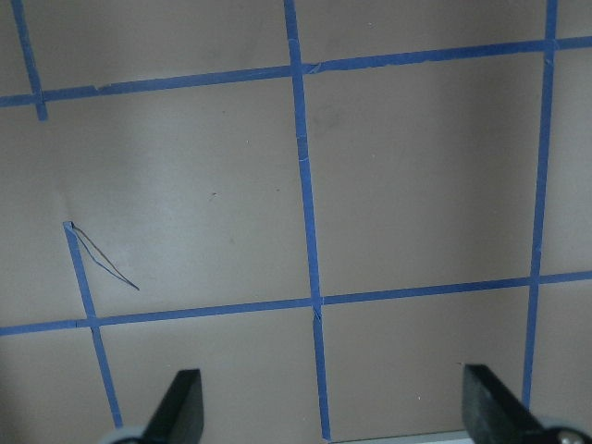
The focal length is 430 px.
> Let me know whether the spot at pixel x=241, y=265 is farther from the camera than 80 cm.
No
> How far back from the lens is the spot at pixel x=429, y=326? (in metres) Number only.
0.481
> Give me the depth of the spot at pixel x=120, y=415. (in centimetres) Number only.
50.7
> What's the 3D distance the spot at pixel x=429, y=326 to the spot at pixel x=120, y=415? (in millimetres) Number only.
374
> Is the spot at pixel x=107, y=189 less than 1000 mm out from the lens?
Yes
